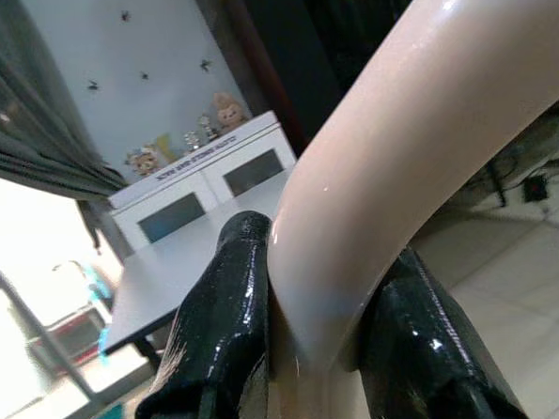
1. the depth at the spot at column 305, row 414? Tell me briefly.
7.9 centimeters.
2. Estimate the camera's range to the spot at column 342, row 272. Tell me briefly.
It's 6.1 centimeters away.
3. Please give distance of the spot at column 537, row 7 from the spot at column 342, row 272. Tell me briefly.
approx 5.7 centimeters
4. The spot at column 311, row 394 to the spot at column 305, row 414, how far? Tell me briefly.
It's about 0.7 centimeters.
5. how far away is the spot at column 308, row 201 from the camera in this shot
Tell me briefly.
Approximately 6.1 centimeters.
